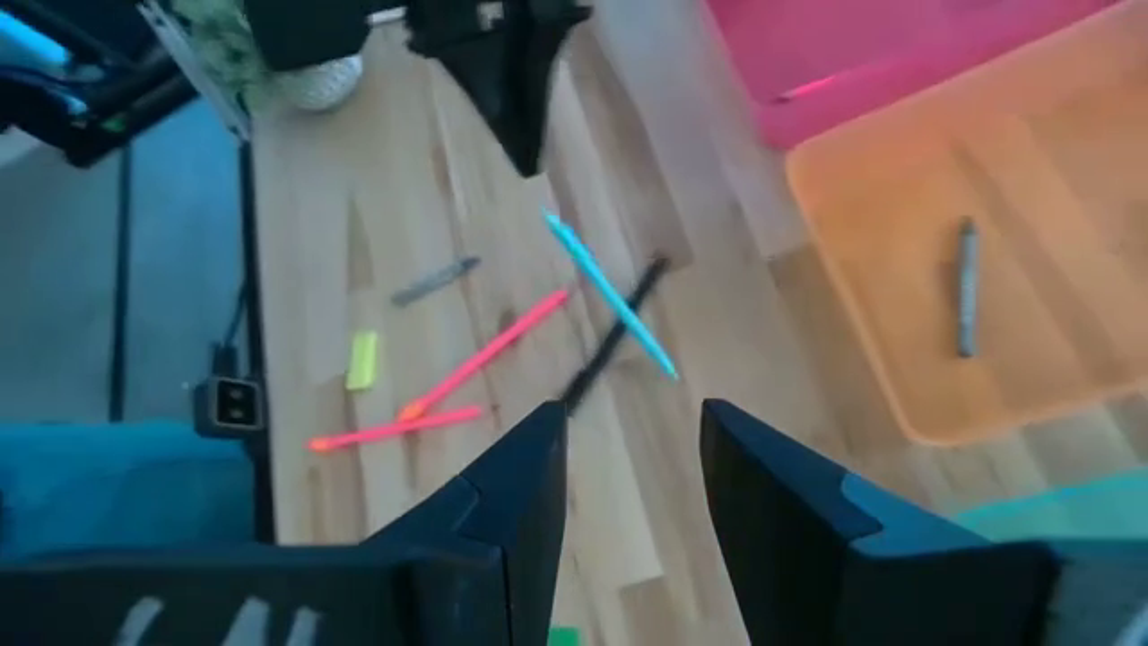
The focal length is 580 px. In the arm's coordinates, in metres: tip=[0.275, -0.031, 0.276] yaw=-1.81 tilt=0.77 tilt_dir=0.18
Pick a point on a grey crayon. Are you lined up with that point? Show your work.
Grey crayon: pixel (965, 307)
Spot straight below the gripper: (775, 495)
Offset right in the picture ≈ 0.120 m
Offset up in the picture ≈ 0.106 m
Picture right, in the arm's axes = (cos(yaw), sin(yaw)) = (cos(-1.81), sin(-1.81)) = (-0.237, -0.972)
Picture up, in the arm's axes = (-sin(yaw), cos(yaw)) = (0.972, -0.237)
Move = offset right × picture right + offset up × picture up = 0.120 × (-0.237, -0.972) + 0.106 × (0.972, -0.237) = (0.075, -0.142) m
Target = tip + move = (0.275, -0.031) + (0.075, -0.142) = (0.350, -0.173) m
Length of the move = √(0.075² + (-0.142)²) = 0.161 m
Lined up (within 0.02 m)? 0.161 ≥ 0.02, so no
